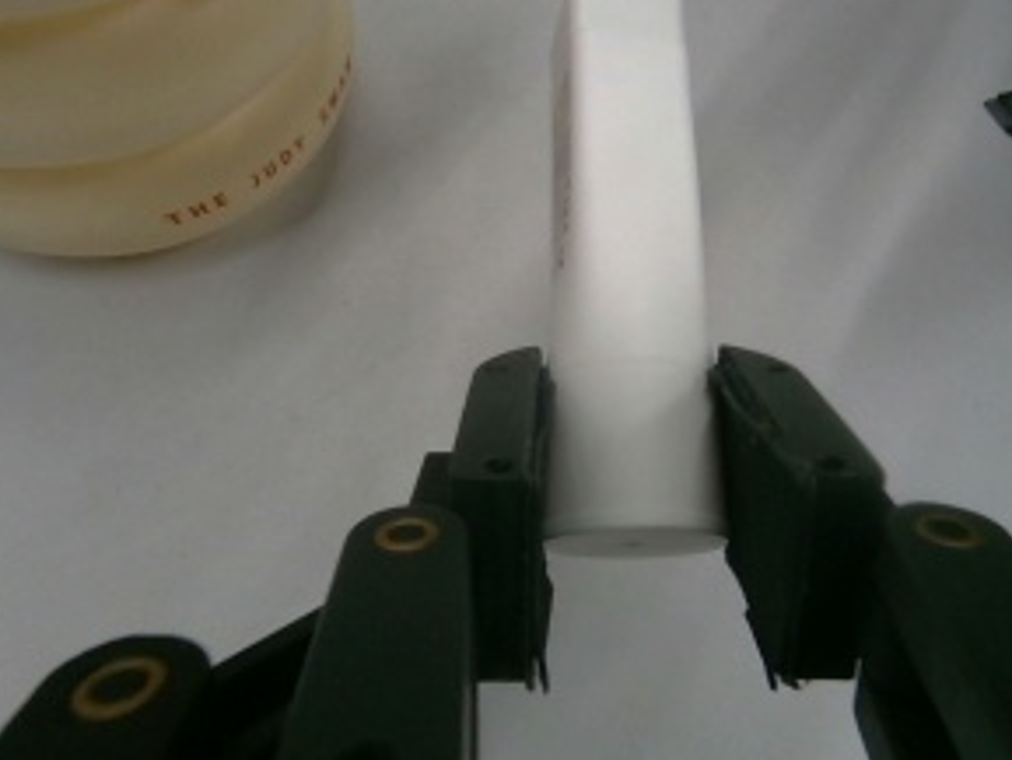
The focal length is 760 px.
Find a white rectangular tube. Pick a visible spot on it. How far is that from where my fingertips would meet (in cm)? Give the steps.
Where the fingertips would meet: pixel (615, 418), depth ≈ 11.4 cm
White rectangular tube: pixel (635, 478), depth ≈ 8.0 cm
Ahead = object depth - fingertip depth = 8.0 - 11.4 = -3.4 cm
Right of the fingertips ≈ -0.1 cm
Down from the fingertips ≈ 0.4 cm
Straight-line distance = sqrt(ahead^2 + right^2 + down^2) = sqrt((-3.4)^2 + (-0.1)^2 + 0.4^2) = 3.4 cm
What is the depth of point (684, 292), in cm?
8.9
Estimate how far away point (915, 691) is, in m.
0.067
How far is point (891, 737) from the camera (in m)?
0.066
